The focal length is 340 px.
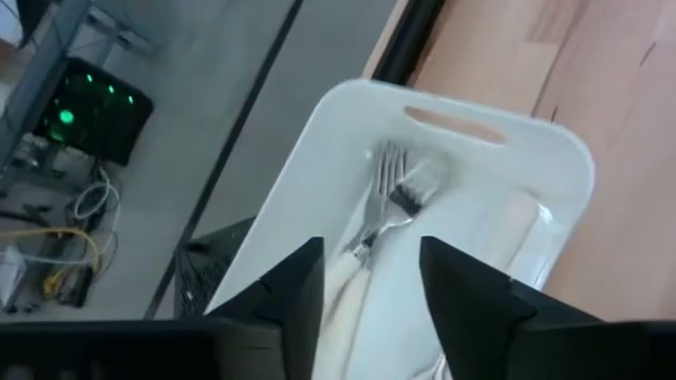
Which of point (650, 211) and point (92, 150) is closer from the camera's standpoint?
point (650, 211)

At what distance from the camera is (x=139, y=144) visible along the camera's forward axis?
84.76 inches

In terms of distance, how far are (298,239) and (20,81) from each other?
2591 mm

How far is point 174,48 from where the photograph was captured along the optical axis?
2.282m

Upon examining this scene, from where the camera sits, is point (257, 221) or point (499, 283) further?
point (257, 221)

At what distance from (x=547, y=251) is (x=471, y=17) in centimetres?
18.2

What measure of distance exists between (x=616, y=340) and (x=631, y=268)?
174 millimetres

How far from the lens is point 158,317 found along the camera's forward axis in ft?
5.268

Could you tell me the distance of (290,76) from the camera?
1601mm

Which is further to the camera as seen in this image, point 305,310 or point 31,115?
point 31,115

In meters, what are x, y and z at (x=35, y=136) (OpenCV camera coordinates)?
(-1.761, -0.325, 1.947)

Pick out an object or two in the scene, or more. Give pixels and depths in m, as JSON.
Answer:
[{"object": "silver fork", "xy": [382, 201], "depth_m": 0.240}]

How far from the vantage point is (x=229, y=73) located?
1869mm

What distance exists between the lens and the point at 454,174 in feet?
0.713

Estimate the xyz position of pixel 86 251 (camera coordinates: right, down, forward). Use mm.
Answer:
(-1581, 363, 2096)

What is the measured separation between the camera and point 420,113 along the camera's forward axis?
0.196m

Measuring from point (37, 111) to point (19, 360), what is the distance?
8.176ft

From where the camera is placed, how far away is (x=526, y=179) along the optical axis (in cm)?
18.4
